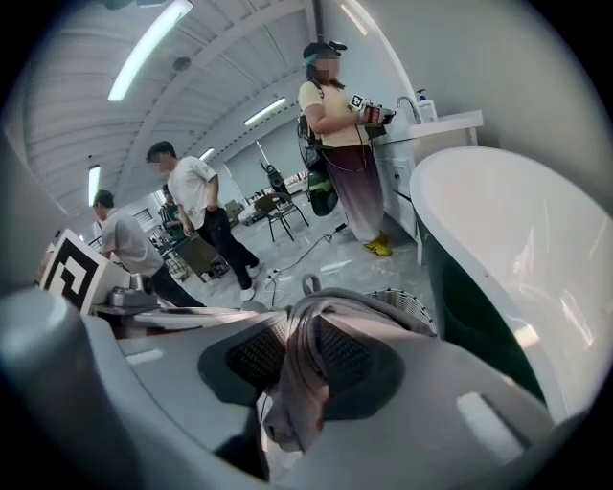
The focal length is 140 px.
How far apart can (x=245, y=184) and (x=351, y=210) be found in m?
5.019

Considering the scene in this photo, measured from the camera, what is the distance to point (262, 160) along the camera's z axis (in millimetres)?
4558

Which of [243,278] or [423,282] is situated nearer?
[423,282]

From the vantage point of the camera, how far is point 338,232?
1.597m

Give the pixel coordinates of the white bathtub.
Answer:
(517, 240)

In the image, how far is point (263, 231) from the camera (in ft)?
9.884

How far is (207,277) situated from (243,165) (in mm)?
4039

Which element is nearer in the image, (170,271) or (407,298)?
(407,298)

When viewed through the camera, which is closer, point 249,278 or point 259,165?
point 249,278

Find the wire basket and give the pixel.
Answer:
[404, 305]

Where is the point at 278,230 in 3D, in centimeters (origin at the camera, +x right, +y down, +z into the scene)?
(-47.2, -20.6, 263.5)

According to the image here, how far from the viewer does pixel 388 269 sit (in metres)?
0.894

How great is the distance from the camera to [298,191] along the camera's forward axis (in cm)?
531.4

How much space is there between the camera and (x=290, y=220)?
9.104 feet

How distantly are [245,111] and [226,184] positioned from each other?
2.716 metres

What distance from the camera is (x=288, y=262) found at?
1536 millimetres

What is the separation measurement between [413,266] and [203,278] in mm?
3012

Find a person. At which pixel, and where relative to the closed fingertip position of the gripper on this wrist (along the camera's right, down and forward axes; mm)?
(340, 144), offset (204, -571, 572)

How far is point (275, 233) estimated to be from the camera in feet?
8.380

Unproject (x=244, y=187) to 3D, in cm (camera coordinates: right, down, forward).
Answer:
(-217.1, -199.8, 491.9)
